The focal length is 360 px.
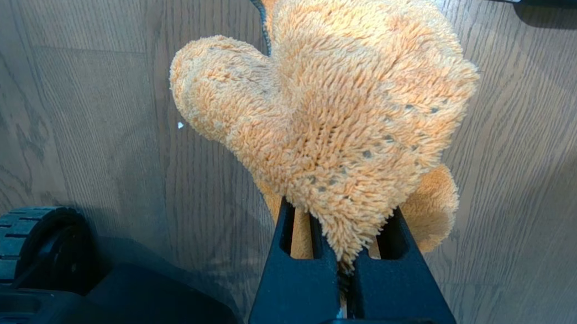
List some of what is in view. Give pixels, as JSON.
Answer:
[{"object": "orange fluffy cloth", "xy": [335, 99]}]

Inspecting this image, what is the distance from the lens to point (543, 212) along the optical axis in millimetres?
441

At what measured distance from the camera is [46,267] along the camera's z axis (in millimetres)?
410

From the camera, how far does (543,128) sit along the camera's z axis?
0.397 m

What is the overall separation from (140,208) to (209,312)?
0.573 feet

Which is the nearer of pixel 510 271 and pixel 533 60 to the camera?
pixel 533 60

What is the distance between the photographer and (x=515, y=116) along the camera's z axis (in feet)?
1.287

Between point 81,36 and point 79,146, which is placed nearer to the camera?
point 81,36

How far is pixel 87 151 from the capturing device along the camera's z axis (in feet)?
1.484

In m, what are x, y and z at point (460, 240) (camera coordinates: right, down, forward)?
(0.229, 0.105, 0.467)

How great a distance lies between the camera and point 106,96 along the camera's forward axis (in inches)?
16.50

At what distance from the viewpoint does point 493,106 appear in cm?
38.9

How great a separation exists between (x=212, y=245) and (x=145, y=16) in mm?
297

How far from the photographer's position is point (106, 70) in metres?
0.406

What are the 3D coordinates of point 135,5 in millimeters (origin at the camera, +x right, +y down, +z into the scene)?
(-157, -161, 373)

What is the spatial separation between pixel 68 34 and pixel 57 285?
286mm

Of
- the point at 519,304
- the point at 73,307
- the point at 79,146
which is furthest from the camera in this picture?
the point at 519,304

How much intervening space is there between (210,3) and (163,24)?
56 mm
